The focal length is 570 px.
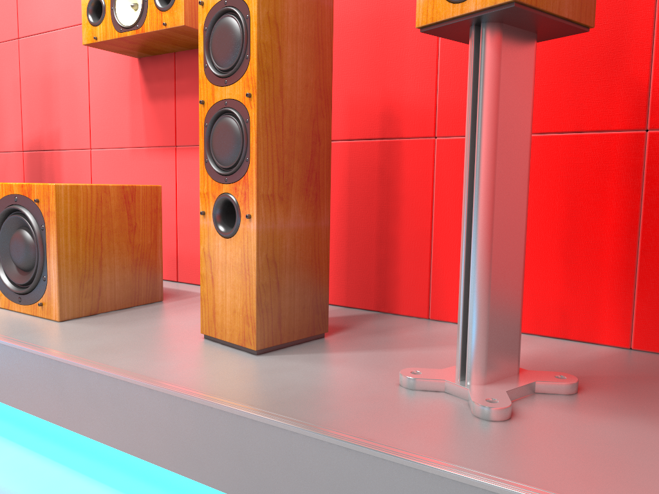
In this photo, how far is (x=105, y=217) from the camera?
158 centimetres

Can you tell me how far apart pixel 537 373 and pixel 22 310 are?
4.39 feet

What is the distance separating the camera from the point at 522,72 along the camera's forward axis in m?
0.98

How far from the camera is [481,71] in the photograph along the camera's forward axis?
0.95m

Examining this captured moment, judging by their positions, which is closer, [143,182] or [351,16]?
[351,16]

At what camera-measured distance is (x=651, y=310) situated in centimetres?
129

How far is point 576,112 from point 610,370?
1.96 feet

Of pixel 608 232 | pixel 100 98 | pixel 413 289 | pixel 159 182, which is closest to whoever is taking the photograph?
pixel 608 232

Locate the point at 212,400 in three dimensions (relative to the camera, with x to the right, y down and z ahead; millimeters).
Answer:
(-197, 259, 962)

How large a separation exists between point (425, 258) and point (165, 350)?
0.73 meters

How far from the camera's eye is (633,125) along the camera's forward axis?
1.28 metres

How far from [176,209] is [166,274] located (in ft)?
0.84

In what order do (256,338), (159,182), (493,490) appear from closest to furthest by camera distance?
(493,490) < (256,338) < (159,182)

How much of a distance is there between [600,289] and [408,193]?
55cm

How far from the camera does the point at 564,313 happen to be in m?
1.39

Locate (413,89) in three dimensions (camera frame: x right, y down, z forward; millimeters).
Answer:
(229, -432, 1559)

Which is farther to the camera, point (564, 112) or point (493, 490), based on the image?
point (564, 112)

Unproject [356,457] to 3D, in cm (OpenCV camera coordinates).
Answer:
(4, 30, 81)

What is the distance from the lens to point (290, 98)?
123 cm

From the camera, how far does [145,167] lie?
2169mm

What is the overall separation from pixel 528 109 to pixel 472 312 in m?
0.37

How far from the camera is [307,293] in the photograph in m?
1.32

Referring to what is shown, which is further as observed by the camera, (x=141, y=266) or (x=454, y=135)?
(x=141, y=266)
